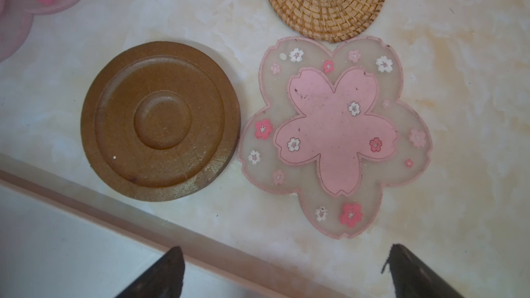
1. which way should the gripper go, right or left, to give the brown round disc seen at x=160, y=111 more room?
Right
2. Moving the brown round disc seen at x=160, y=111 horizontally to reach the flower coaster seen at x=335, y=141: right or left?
Right
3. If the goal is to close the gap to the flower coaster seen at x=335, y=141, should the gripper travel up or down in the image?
Up
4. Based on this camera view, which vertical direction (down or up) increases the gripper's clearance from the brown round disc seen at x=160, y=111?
Down
